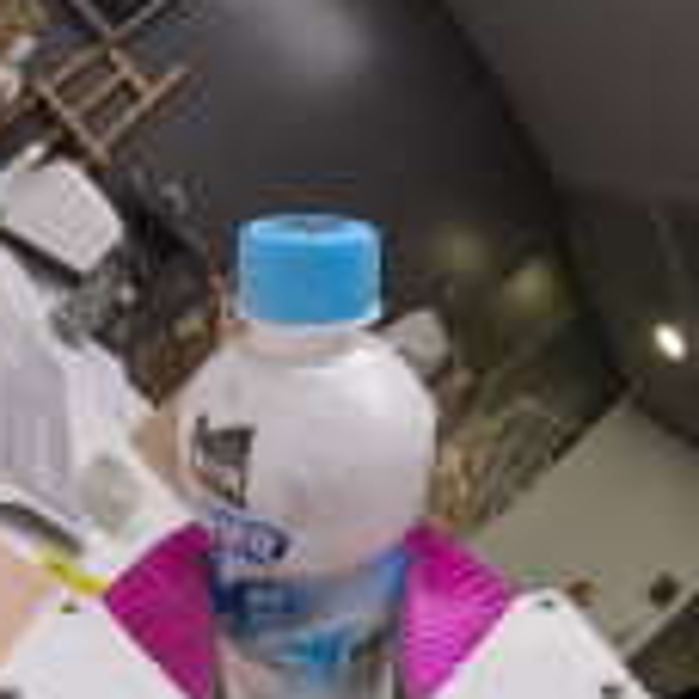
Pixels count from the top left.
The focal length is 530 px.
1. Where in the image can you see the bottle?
(303, 481)
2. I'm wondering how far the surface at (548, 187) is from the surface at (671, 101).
It's about 1.29 metres.
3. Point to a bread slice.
I don't see any bread slice in this image.
